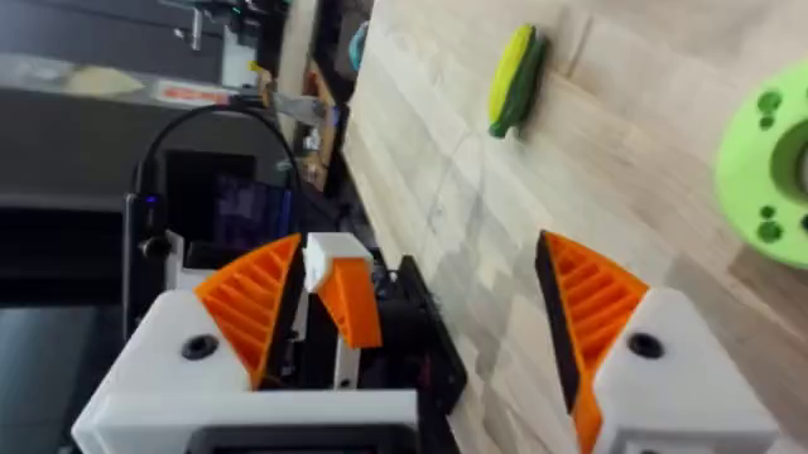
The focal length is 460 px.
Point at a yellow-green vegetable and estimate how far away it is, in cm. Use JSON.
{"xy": [515, 76], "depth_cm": 37.7}
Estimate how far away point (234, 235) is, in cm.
125.2
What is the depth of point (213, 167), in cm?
194.3
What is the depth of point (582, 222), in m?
0.336
